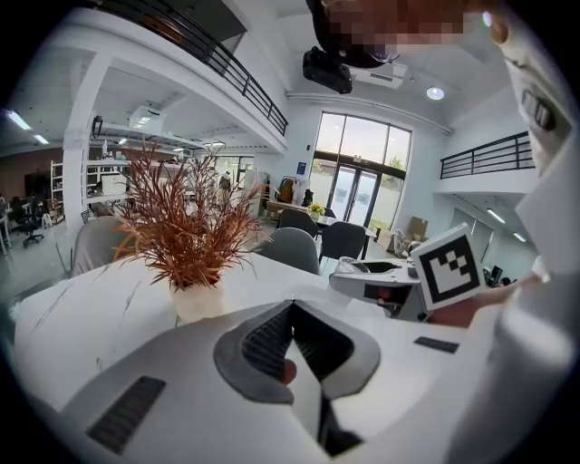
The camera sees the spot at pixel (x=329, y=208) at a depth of 2.62 meters.
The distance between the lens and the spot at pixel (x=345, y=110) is 3.84 meters.
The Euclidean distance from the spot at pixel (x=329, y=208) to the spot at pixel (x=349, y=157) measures 3.20 meters.
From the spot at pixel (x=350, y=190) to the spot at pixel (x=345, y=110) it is 3.10 meters.
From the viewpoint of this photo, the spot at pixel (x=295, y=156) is 4.75 meters away.
